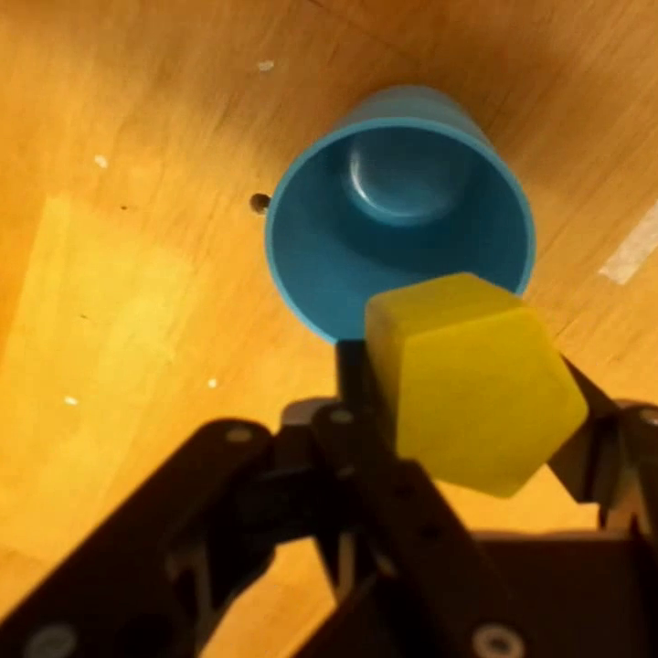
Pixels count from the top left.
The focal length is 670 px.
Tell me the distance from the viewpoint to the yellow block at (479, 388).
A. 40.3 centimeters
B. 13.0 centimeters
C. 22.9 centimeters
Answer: B. 13.0 centimeters
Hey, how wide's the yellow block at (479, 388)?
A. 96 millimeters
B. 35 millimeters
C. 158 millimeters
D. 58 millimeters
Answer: B. 35 millimeters
